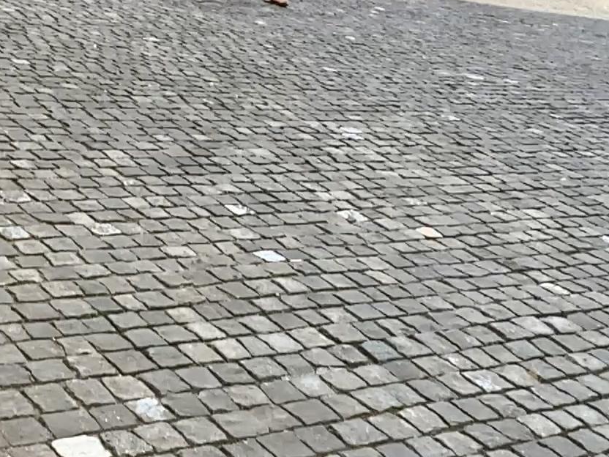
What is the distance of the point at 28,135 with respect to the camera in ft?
15.4

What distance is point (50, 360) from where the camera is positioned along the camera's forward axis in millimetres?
2838

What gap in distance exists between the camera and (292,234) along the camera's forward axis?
4165 mm

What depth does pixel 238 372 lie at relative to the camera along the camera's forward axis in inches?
118

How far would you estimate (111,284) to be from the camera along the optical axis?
134 inches

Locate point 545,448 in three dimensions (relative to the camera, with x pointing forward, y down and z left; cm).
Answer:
(295, 55, -59)

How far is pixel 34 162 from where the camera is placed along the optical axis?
4.37m

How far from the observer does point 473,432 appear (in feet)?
9.69

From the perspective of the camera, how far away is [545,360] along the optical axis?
3.50 meters

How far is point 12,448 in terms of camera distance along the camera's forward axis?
7.93 ft
